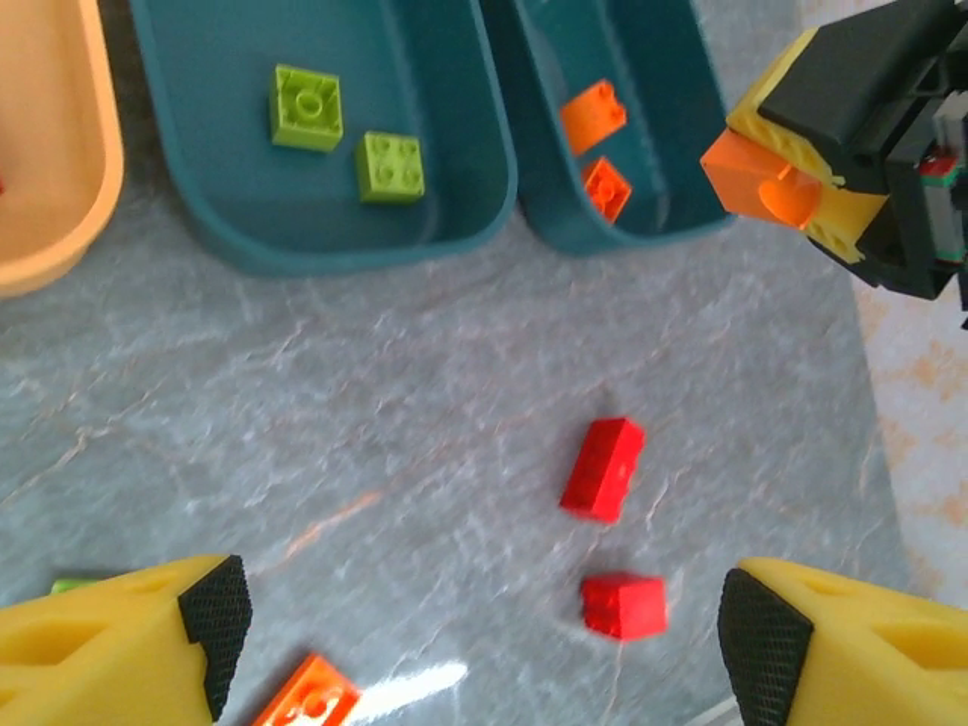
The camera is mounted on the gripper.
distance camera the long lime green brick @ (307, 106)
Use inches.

11.9 in.

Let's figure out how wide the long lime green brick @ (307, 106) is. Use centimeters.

3.4 cm.

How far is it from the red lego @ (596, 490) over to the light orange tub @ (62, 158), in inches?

12.4 in.

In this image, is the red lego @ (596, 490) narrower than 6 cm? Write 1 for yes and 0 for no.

1

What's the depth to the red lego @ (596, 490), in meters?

0.352 m.

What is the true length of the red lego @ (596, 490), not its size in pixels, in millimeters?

64 mm.

